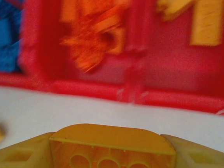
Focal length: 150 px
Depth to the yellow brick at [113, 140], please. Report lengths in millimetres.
75
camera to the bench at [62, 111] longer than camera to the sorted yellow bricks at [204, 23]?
Yes.
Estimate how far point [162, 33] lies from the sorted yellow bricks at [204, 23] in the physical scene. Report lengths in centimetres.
5.2
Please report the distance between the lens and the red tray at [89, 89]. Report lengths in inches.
7.7
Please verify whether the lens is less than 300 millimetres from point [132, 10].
Yes.
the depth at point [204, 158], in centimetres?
7.2
